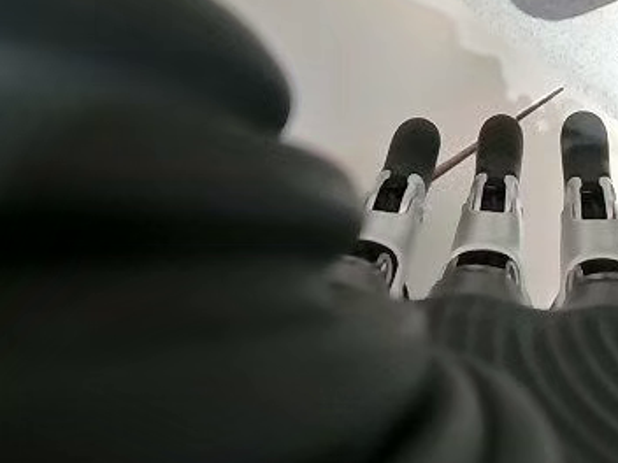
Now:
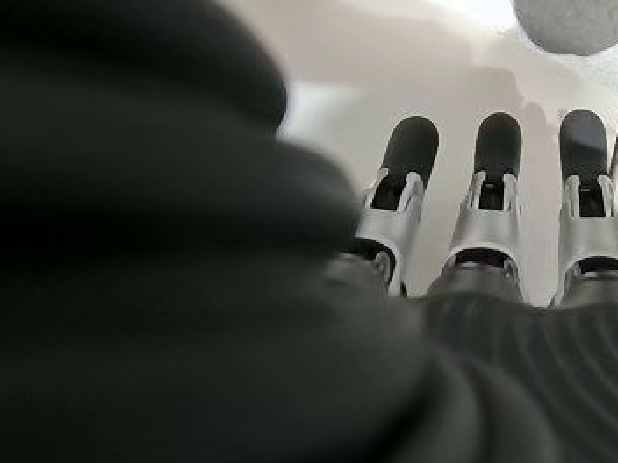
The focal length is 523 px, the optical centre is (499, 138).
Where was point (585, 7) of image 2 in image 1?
out of view
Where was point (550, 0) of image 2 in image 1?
out of view
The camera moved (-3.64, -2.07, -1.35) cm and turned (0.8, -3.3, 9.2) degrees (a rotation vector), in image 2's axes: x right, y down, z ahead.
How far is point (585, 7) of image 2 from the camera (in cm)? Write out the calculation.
In image 1: out of view, so can't triangulate
Depth ~ 58.0 cm
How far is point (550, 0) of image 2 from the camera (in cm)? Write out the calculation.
In image 1: out of view, so can't triangulate
Depth ~ 58.8 cm
